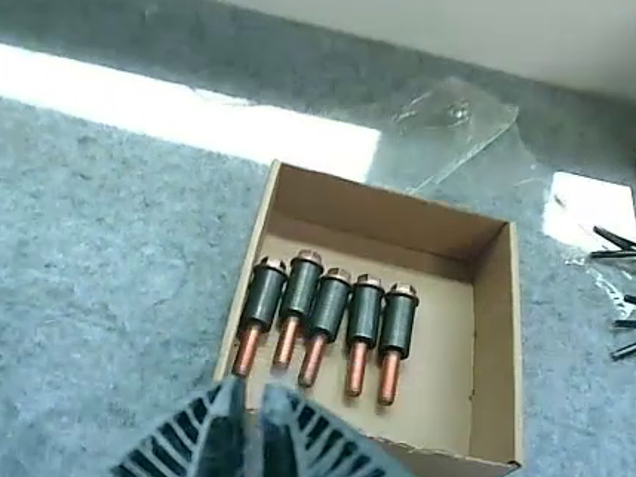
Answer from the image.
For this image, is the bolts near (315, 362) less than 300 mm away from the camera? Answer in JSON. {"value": false}
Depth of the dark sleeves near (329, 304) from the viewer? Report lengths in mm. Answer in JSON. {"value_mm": 380}
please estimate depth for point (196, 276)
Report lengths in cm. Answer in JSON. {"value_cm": 39.2}
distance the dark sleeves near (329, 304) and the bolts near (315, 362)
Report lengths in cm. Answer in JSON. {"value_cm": 3.5}
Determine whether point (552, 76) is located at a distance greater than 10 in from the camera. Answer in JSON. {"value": true}
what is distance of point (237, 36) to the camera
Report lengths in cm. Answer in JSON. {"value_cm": 52.3}
